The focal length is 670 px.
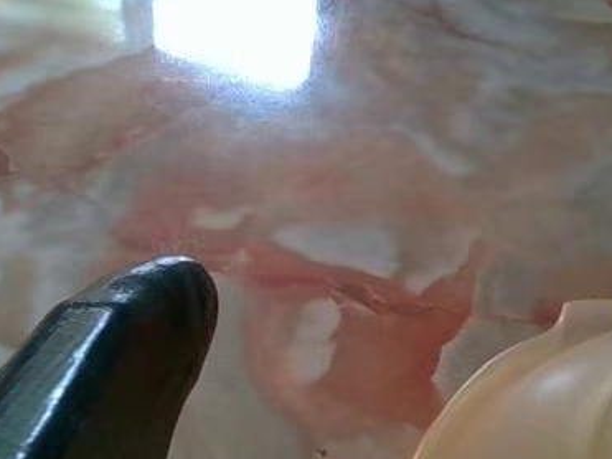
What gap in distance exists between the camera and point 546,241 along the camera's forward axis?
0.634 feet

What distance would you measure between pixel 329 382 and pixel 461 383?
0.03 m

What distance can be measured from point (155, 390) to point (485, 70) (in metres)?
0.20

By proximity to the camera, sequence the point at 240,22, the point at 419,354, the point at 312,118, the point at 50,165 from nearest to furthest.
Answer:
the point at 419,354, the point at 50,165, the point at 312,118, the point at 240,22

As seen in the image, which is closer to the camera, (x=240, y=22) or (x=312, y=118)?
(x=312, y=118)

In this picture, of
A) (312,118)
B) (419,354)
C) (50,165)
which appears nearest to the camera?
(419,354)

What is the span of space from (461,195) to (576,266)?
0.132 feet

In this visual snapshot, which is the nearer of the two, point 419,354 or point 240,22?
point 419,354

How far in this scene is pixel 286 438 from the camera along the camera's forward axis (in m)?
0.15

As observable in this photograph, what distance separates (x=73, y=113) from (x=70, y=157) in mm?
19

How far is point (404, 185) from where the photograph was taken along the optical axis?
0.20m

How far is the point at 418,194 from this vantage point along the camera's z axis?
20.0 centimetres

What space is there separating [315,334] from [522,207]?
8.1 centimetres

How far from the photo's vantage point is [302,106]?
22.0 centimetres

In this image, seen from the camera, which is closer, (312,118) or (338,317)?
(338,317)

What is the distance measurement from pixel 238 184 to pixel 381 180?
0.04m

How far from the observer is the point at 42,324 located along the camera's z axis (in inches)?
3.02

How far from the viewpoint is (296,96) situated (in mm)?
223

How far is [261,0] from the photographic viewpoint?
0.842 ft

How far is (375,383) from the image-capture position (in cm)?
15.9

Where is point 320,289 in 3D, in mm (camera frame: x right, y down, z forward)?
(4, 16, 175)

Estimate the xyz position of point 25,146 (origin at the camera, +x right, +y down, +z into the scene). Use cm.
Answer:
(-8.0, -2.4, 19.7)

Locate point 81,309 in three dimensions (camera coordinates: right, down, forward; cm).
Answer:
(-2.5, 0.9, 7.7)
